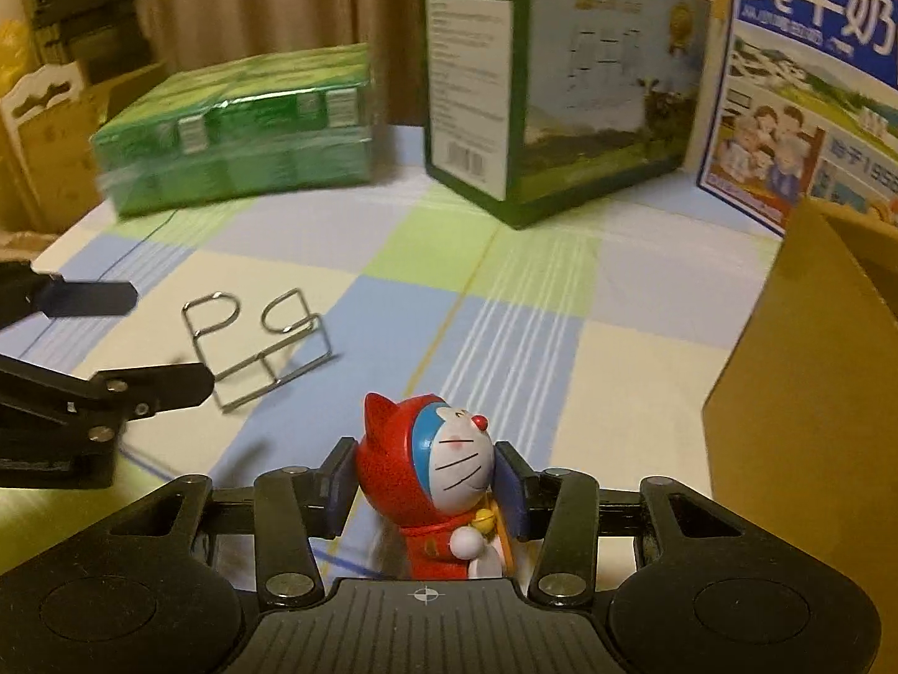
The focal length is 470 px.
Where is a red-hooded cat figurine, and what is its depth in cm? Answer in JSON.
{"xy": [424, 454], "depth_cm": 11.7}
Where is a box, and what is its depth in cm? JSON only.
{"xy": [562, 81], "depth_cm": 27.3}
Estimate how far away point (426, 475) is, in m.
0.12
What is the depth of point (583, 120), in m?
0.31
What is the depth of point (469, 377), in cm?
24.0
